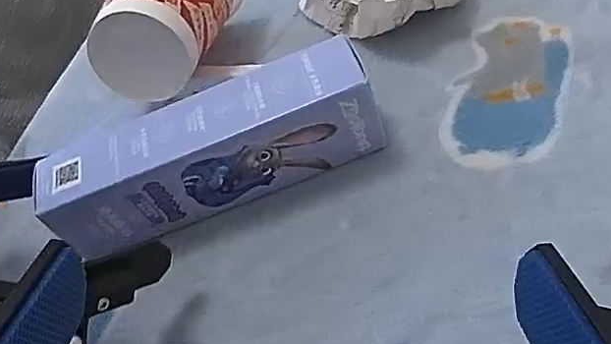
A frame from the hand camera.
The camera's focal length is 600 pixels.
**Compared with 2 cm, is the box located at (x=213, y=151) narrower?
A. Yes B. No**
B

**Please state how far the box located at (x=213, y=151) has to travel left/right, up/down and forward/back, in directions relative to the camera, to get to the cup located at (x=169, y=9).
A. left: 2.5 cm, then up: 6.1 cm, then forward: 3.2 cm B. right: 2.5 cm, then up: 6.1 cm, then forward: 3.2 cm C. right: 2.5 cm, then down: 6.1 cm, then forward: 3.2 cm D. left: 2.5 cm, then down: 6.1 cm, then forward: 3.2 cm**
A

